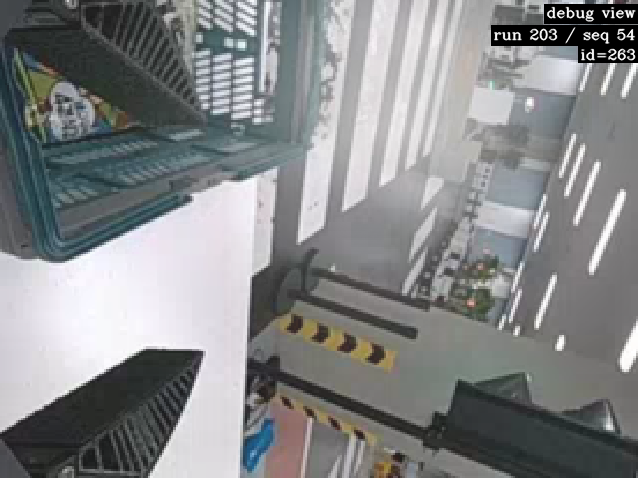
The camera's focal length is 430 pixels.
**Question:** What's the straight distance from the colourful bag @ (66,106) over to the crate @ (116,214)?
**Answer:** about 12 cm

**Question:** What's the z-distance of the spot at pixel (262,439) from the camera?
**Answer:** about 301 cm

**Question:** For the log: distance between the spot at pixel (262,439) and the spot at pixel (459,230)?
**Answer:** about 1107 cm

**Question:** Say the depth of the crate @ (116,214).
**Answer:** about 27 cm

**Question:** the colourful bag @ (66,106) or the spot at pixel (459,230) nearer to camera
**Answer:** the colourful bag @ (66,106)

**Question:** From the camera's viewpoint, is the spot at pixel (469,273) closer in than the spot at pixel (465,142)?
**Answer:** nope

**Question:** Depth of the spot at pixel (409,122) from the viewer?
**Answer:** about 464 cm

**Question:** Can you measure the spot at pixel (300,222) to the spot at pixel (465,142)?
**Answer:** about 607 cm

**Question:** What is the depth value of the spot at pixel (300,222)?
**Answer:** about 278 cm

